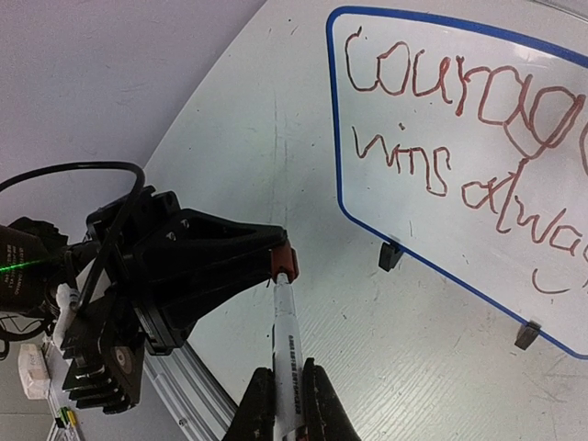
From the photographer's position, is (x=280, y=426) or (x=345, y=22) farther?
(x=345, y=22)

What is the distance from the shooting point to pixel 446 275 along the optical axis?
265 millimetres

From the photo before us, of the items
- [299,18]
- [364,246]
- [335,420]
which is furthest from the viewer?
[299,18]

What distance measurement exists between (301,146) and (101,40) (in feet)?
1.382

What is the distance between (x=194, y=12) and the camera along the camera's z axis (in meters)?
0.527

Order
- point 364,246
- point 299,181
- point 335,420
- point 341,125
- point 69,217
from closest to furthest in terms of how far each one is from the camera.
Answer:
point 335,420, point 341,125, point 364,246, point 299,181, point 69,217

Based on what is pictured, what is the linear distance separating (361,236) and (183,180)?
0.338 metres

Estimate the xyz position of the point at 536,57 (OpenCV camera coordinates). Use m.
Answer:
(0.131, -0.087, 0.114)

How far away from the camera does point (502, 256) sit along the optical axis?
0.204 m

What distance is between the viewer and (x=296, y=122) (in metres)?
0.438

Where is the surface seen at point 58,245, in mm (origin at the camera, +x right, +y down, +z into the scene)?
(-198, 20, 225)

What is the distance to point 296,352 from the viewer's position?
9.6cm

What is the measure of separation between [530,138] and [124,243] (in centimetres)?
24.7

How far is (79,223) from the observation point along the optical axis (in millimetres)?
596

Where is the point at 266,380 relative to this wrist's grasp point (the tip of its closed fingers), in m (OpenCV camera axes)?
(-0.008, -0.008, -0.014)

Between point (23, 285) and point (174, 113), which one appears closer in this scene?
point (23, 285)

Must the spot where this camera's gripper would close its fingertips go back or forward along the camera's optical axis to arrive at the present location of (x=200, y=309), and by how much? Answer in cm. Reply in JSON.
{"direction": "forward", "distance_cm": 7.7}

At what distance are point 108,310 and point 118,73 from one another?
1.811 feet

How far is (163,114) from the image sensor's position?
1.993 ft

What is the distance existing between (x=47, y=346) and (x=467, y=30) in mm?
1044

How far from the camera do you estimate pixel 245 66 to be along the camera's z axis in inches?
21.34

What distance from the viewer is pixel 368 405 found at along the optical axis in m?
0.285

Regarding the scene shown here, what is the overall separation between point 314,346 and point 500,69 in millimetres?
314

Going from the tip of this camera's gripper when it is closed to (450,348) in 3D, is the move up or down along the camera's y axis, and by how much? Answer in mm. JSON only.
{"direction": "down", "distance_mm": 72}

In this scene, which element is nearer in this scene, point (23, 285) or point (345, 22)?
point (23, 285)

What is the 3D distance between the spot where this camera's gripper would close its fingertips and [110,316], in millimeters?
82

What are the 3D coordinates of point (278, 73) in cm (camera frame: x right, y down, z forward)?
(-1.3, -24.9, 49.0)
